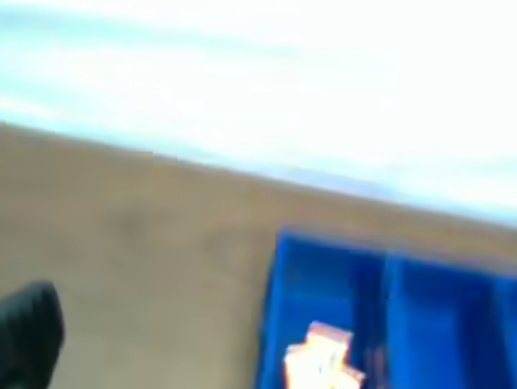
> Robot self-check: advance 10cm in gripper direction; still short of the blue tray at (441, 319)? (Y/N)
Y.
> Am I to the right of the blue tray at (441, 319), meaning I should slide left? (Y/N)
N.
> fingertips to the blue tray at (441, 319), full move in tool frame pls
Right 12.9cm; down 30.1cm; forward 28.7cm.
